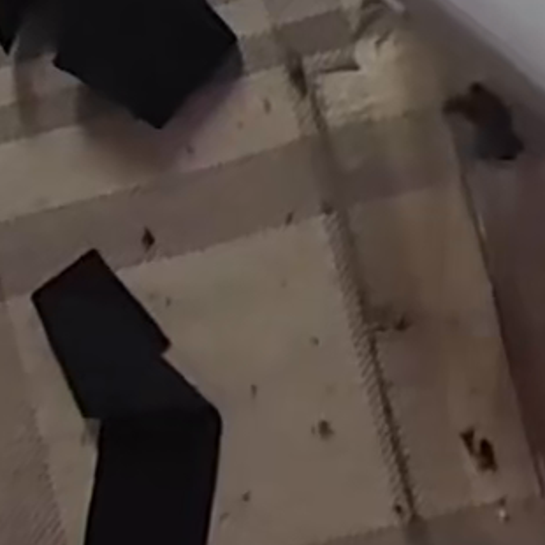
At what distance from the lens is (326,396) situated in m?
0.29

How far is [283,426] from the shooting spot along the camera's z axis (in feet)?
0.95

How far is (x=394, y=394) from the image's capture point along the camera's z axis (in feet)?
0.94

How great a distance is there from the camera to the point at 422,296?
0.938ft

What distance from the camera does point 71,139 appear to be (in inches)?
11.84

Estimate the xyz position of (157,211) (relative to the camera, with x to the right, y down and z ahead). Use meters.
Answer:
(-0.030, -0.016, 0.297)

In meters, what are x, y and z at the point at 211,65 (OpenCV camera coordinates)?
(-0.016, -0.054, 0.295)

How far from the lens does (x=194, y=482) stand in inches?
11.51

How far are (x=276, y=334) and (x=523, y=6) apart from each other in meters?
0.12

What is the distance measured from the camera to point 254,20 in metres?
0.30

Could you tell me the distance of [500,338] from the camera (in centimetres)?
28.3

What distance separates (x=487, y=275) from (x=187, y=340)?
0.260ft

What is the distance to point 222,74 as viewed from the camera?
0.29m

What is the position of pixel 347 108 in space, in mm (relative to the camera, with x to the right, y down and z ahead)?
(19, -42, 291)

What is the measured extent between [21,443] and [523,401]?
0.13 meters

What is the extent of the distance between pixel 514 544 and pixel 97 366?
0.12 m

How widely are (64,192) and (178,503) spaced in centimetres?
8.8

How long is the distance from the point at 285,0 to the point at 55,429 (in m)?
0.13
